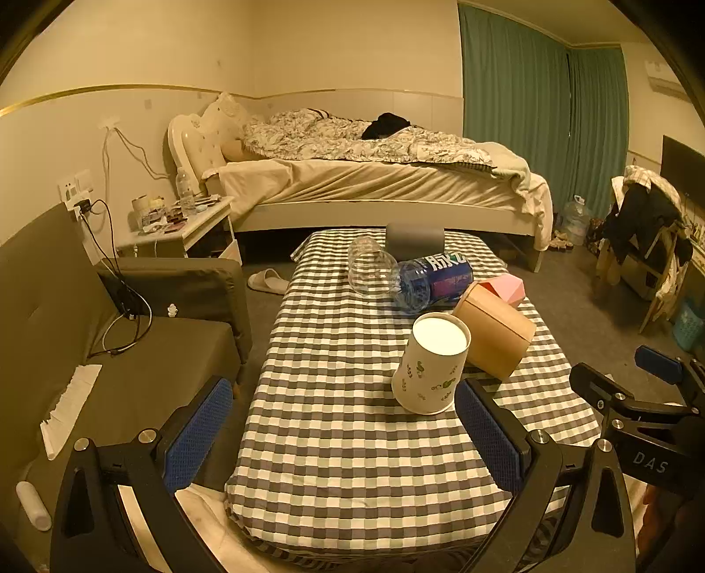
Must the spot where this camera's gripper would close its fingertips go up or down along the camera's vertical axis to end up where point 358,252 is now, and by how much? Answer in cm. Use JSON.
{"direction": "up", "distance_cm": 11.9}

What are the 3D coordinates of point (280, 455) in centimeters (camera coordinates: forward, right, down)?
(21.0, -5.5, 13.7)

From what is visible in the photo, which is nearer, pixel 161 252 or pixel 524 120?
pixel 161 252

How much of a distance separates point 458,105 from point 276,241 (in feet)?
7.629

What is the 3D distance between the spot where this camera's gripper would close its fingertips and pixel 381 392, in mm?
154

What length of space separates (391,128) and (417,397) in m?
1.893

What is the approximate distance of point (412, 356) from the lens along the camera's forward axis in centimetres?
22.4

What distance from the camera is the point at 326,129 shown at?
163.7 centimetres

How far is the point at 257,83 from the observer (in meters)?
1.976

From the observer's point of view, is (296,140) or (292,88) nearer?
(296,140)

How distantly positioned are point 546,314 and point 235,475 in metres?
1.481

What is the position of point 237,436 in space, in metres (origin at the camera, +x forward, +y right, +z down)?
(0.699, -0.316, 0.404)

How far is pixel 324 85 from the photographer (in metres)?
2.022

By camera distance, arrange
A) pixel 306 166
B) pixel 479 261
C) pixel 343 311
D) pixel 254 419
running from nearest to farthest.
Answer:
pixel 254 419
pixel 343 311
pixel 479 261
pixel 306 166

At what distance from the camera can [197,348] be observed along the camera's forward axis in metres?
0.598

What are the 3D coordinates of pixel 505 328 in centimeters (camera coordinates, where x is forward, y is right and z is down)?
(23.4, 16.1, 2.6)

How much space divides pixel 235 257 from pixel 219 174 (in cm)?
45.8

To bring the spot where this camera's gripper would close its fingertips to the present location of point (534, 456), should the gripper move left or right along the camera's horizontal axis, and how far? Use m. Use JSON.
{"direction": "right", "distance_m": 0.056}

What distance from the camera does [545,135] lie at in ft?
6.766

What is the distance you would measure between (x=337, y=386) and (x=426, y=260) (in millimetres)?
199

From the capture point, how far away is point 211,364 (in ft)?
1.928

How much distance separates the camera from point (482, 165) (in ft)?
3.577

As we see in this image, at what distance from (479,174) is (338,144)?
2.572 feet

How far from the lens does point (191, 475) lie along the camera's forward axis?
2.57 inches

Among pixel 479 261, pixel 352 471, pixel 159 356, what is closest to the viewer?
pixel 352 471

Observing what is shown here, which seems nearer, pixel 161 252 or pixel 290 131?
pixel 161 252

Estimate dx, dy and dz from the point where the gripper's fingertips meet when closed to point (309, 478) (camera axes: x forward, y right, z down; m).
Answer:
(0.064, -0.028, 0.115)
